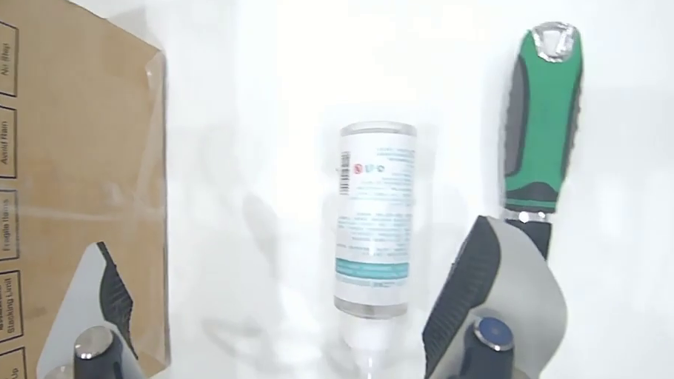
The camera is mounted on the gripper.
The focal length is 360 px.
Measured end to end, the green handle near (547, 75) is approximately 8.7 cm.
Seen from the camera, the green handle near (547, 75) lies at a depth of 15.1 cm.
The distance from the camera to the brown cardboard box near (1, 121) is 15.6 cm.
